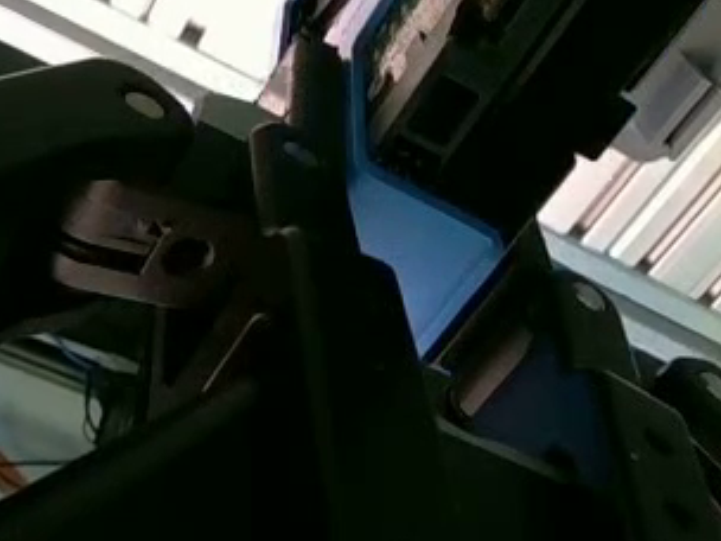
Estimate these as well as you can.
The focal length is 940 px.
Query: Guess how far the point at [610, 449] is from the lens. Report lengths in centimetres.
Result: Looks like 9.5 cm.
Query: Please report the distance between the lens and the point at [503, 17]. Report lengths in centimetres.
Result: I'd say 12.1 cm.
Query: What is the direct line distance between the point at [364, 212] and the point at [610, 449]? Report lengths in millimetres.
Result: It comes to 50 mm.
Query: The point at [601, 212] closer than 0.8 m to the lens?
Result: yep
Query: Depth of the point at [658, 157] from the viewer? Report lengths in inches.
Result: Somewhere near 16.2 in.
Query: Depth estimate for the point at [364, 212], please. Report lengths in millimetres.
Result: The depth is 130 mm.
